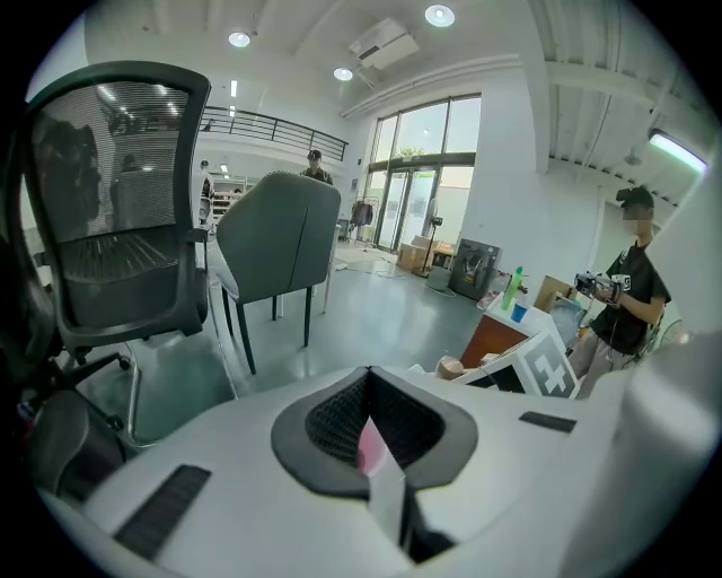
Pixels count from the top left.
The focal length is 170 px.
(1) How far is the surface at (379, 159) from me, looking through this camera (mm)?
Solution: 4102mm
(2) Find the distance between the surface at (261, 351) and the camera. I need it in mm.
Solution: 787mm
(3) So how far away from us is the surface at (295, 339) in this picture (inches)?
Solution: 36.9in
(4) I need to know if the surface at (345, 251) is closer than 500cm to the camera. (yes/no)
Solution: yes
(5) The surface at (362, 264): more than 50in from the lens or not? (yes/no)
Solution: yes
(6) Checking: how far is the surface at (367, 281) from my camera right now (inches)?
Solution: 81.8in
